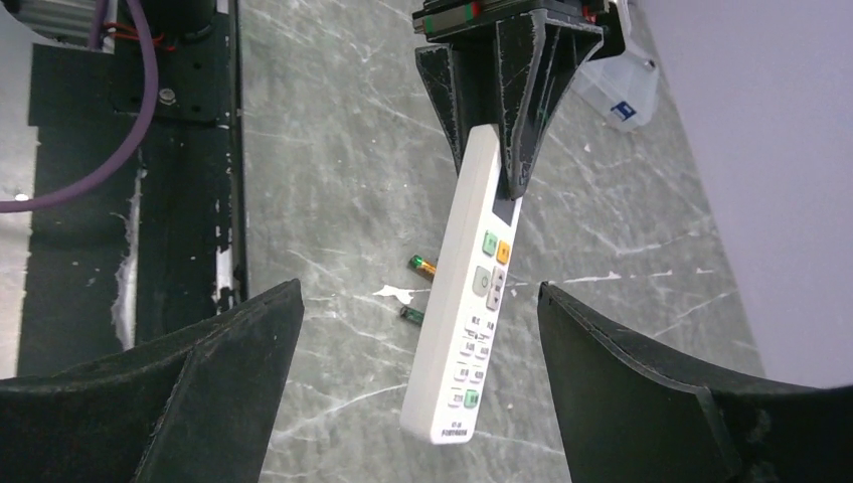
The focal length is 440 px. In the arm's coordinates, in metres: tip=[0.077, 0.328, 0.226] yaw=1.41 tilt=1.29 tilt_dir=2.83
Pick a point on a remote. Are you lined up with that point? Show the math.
Remote: pixel (440, 412)
Where the gripper would land if lowered vertically: (293, 359)
Error right in the image ≈ 0.029 m
Error up in the image ≈ -0.037 m
Image right, in the arm's axes = (cos(yaw), sin(yaw)) = (cos(1.41), sin(1.41)) = (0.160, 0.987)
Image up, in the arm's axes = (-sin(yaw), cos(yaw)) = (-0.987, 0.160)
Move = error right × image right + error up × image up = 0.029 × (0.160, 0.987) + (-0.037) × (-0.987, 0.160) = (0.041, 0.023) m
Target = tip + move = (0.077, 0.328) + (0.041, 0.023) = (0.118, 0.351) m
Length of the move = √(0.041² + 0.023²) = 0.047 m
Lined up (within 0.02 m)? 0.047 ≥ 0.02, so no
